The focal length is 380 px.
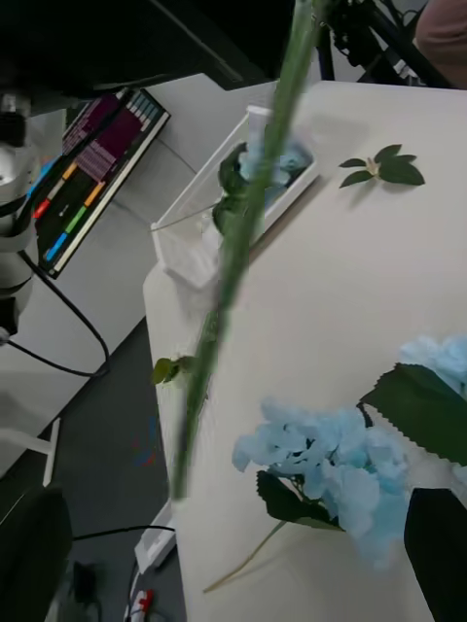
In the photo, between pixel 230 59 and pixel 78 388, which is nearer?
pixel 230 59

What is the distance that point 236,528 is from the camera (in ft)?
1.52

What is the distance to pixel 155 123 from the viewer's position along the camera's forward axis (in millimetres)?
2102

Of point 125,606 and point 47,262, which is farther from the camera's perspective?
point 47,262

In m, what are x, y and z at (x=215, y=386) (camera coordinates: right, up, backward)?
(-0.022, -0.123, -0.638)

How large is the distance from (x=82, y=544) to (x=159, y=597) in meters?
0.76

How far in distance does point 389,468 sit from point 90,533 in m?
2.19

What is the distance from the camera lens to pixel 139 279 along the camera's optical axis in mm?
2703

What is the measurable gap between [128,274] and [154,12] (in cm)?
264.2

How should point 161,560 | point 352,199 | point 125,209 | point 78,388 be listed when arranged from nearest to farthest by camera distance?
point 352,199
point 161,560
point 125,209
point 78,388

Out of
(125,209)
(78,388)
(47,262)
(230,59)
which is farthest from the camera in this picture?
(78,388)

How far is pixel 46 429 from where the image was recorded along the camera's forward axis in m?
3.21

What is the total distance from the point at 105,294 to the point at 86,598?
1.74m

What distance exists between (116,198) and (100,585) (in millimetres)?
2063

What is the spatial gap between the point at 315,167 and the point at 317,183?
38mm

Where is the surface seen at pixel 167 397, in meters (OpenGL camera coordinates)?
(-0.115, -0.161, -0.725)

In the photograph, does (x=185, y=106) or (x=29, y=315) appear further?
(x=29, y=315)

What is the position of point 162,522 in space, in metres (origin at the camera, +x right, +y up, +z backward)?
(-0.283, -0.907, -1.636)

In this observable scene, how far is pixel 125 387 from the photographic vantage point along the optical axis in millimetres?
2634

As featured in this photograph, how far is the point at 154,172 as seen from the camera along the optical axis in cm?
231.9

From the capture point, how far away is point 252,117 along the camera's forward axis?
834 millimetres

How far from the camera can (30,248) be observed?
13.76 inches

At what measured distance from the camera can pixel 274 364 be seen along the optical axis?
1.841ft
